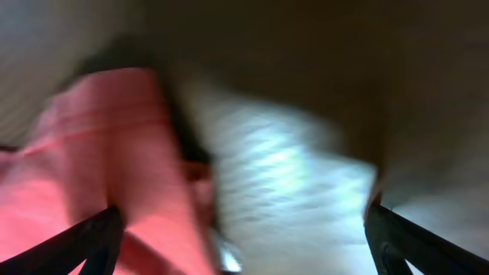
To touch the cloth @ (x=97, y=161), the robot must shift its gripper 4.6cm left, 3.1cm up and 0.4cm back.
